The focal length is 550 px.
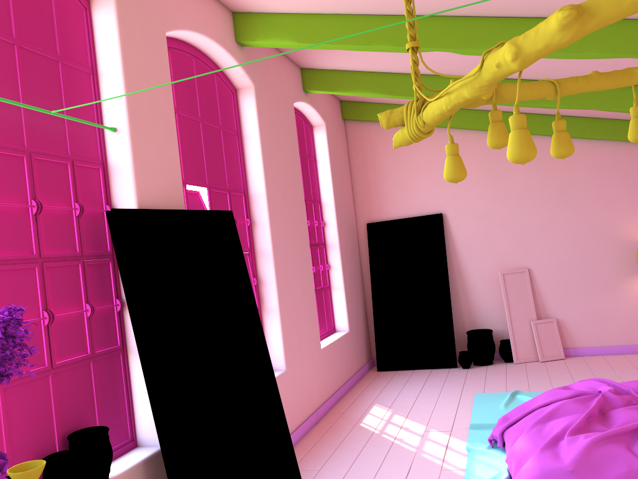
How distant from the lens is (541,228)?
7767 mm

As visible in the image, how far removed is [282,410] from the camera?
4.06 m

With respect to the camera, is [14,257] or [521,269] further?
[521,269]

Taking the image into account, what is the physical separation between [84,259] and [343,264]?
4744mm

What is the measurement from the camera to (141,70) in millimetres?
3674

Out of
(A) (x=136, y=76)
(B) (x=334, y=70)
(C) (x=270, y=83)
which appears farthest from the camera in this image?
(B) (x=334, y=70)

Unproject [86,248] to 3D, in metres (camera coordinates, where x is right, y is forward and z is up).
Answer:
(-1.40, 3.31, -0.02)

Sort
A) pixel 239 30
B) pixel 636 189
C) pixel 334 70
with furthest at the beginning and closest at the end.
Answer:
1. pixel 636 189
2. pixel 334 70
3. pixel 239 30

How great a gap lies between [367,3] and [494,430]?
3.69m

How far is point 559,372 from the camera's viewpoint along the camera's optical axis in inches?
272

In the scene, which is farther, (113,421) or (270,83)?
(270,83)

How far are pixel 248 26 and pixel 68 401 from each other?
361cm

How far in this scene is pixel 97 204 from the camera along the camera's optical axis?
3.45m

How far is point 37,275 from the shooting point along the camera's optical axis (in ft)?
9.64

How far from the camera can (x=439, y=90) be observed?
2610 mm

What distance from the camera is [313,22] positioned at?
16.1ft

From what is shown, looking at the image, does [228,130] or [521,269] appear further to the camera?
[521,269]

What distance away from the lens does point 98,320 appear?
3.34 meters

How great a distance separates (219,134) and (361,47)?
1.50 meters

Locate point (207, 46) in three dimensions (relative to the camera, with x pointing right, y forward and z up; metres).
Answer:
(-0.97, 4.83, 1.74)

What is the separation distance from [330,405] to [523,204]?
3.94 m

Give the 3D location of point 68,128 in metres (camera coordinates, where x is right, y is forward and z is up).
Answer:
(-1.49, 3.28, 0.70)

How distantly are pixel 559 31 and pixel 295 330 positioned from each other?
4.44m
